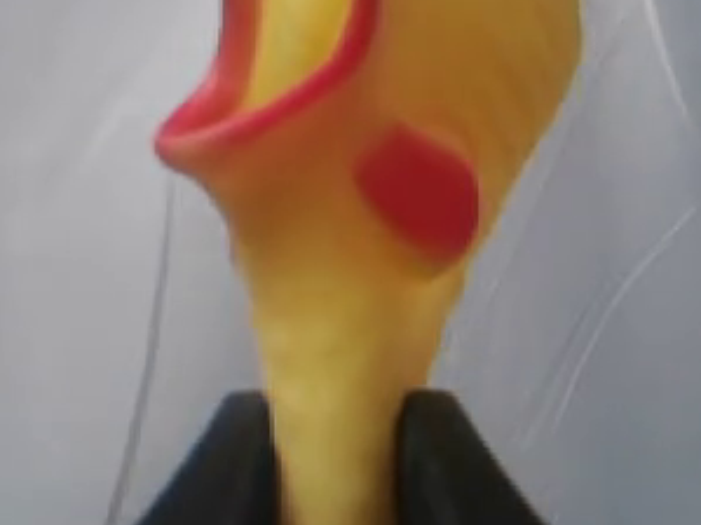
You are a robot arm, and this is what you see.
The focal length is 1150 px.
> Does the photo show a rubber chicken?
Yes.
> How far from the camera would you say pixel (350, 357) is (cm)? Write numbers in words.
Eleven centimetres.
